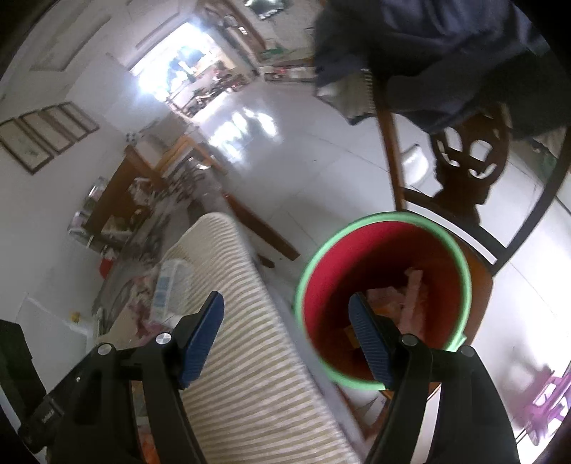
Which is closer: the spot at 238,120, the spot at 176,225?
spot at 176,225
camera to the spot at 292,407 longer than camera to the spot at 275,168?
no
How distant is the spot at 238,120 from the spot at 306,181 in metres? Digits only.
2.08
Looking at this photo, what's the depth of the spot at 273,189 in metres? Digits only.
1.58
